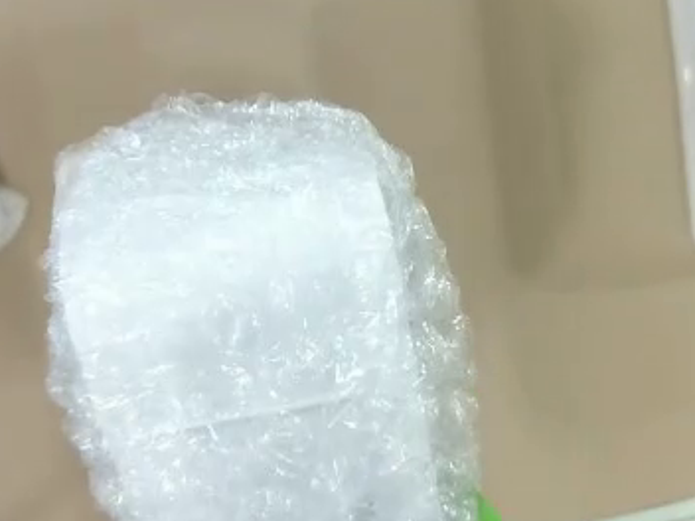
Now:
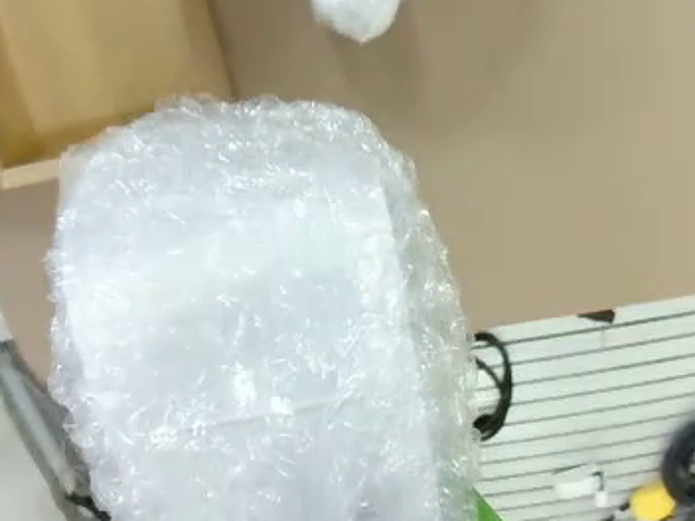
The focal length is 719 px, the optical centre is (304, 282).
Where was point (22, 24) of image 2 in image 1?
out of view
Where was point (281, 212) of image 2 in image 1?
moved
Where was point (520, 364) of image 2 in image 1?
out of view
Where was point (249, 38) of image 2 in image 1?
out of view
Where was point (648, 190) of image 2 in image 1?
hidden
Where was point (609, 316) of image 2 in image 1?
out of view
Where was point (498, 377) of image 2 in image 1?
out of view
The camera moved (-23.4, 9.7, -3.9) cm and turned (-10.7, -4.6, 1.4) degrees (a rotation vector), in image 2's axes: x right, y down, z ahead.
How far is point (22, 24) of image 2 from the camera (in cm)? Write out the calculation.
In image 1: out of view, so can't triangulate
Depth ≈ 54.4 cm
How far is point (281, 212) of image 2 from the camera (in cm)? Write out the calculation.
In image 1: it moved, so can't triangulate
Depth ≈ 8.8 cm
